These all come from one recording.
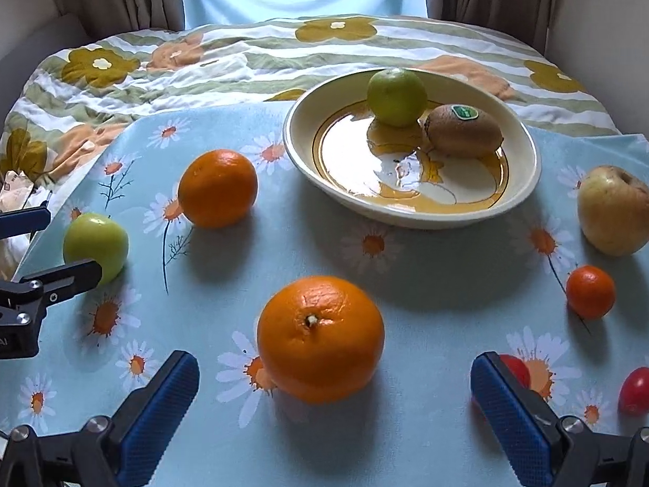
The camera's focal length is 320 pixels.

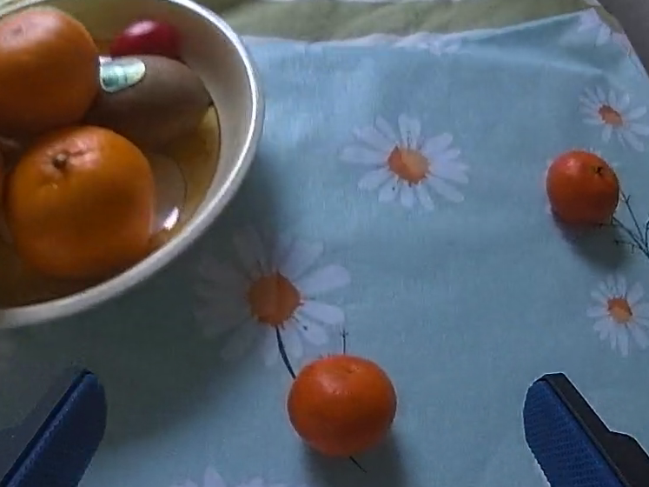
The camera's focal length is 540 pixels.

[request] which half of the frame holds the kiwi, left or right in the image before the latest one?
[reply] right
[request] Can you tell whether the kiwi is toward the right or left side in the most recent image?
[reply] left
